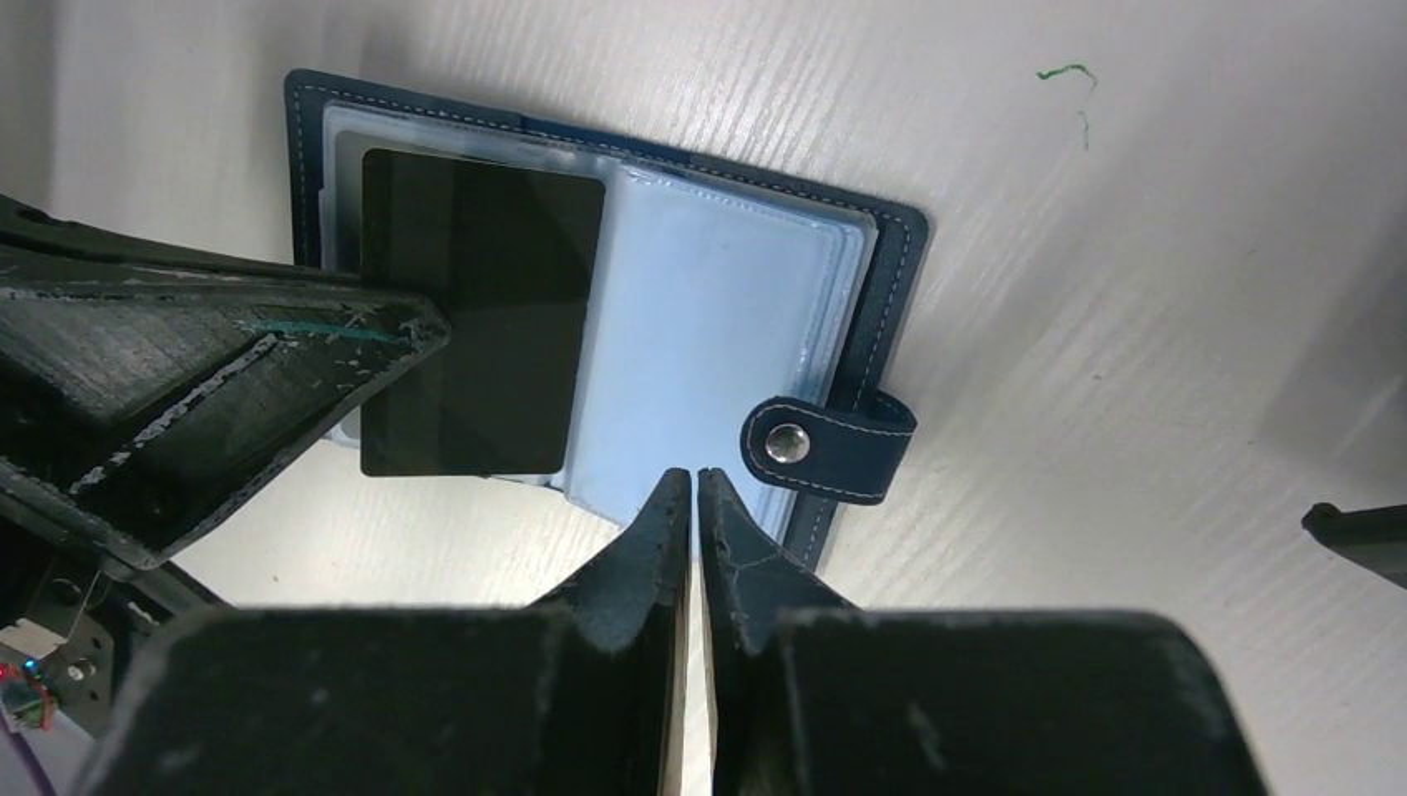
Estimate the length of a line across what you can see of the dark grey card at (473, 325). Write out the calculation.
Actual span ~ 8.3 cm
Endpoints: (462, 475), (485, 164)
Span in the image = sqrt((485 - 462)**2 + (475 - 164)**2) = 312 px
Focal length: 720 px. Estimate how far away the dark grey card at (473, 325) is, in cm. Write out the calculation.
Distance from the camera = focal length * actual span / span in the image = 720 * 8.3 / 312 = 19.2 cm
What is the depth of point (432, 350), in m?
0.17
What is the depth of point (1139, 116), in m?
0.14
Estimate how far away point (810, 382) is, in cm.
16.9
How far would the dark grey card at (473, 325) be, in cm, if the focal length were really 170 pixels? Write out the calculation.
Distance from the camera = focal length * actual span / span in the image = 170 * 8.3 / 312 = 4.5 cm
